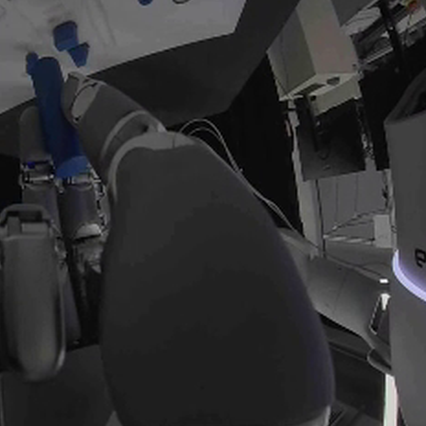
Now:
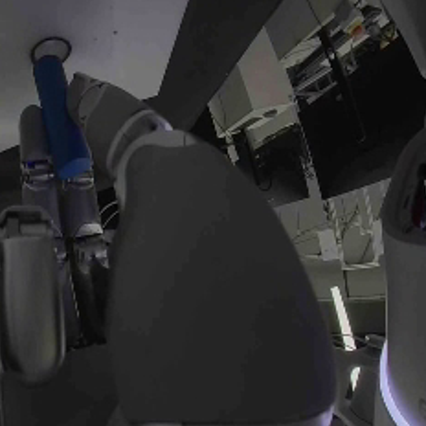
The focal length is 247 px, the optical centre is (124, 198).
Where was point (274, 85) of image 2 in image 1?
[337, 51]
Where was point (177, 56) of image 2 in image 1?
[248, 7]
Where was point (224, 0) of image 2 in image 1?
out of view
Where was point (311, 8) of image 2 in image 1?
out of view
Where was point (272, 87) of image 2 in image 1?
[335, 53]
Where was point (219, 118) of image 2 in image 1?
[282, 79]
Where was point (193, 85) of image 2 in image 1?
[258, 30]
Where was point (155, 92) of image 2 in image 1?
[231, 30]
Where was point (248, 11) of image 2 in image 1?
out of view
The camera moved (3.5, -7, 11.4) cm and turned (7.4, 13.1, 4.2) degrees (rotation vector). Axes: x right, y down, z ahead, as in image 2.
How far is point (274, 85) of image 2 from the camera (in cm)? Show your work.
Same point in image 1: (337, 51)
Lens distortion: too large to triangulate
Depth: about 132.4 cm
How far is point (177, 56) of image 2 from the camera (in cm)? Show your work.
Same point in image 1: (248, 7)
Lens distortion: too large to triangulate
Depth: about 18.0 cm
